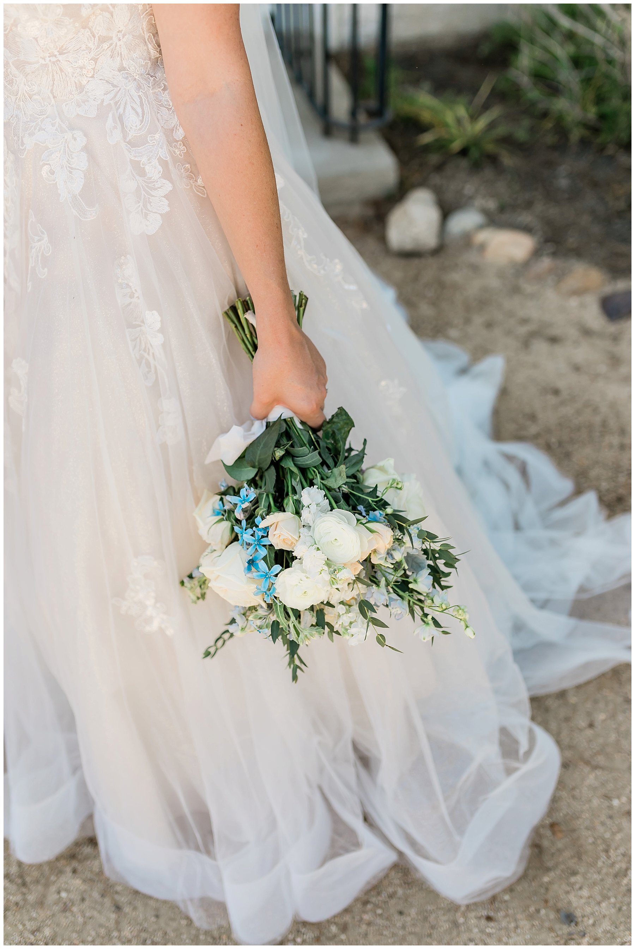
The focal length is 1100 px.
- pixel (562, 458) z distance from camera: 176.0 cm
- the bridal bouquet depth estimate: 95.3 cm
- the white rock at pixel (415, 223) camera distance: 223.5 cm
